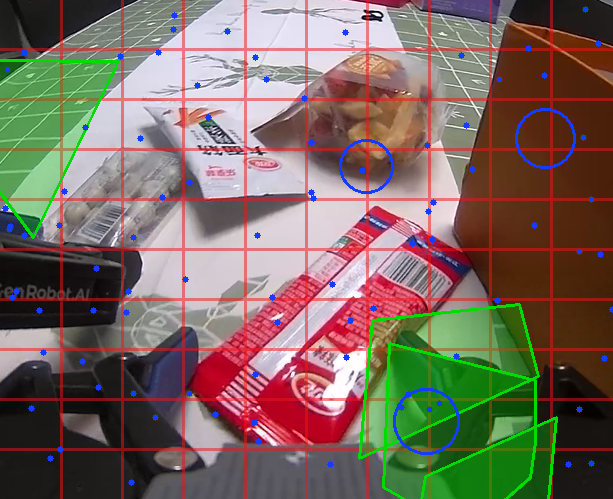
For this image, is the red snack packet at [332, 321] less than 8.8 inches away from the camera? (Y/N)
Y.
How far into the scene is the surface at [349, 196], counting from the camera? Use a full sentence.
The camera sees the surface at [349, 196] at a depth of 9.2 inches.
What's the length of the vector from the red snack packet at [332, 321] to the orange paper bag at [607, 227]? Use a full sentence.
From the red snack packet at [332, 321] to the orange paper bag at [607, 227] it is 4.2 inches.
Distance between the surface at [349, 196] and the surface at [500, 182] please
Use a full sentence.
distance from the surface at [349, 196] to the surface at [500, 182] is roughly 3.6 inches
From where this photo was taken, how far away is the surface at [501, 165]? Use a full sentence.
The depth of the surface at [501, 165] is 6.3 inches.
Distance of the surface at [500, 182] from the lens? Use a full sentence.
The surface at [500, 182] is at a depth of 6.5 inches.
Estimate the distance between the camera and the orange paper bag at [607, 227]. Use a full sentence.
From the lens, the orange paper bag at [607, 227] is about 4.2 inches away.
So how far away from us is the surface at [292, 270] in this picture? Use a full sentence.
The distance between the lens and the surface at [292, 270] is 7.5 inches.
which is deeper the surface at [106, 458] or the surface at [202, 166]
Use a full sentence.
Of the surface at [106, 458] and the surface at [202, 166], the more distant from the viewpoint is the surface at [202, 166].
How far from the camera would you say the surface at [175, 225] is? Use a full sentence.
The surface at [175, 225] sits 8.3 inches from the camera.
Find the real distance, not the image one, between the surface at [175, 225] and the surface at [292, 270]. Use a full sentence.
The segment joining the surface at [175, 225] and the surface at [292, 270] has a length of 2.7 inches.
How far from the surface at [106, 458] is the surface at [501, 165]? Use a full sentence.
The surface at [106, 458] lies at a distance from the surface at [501, 165] of about 6.8 inches.
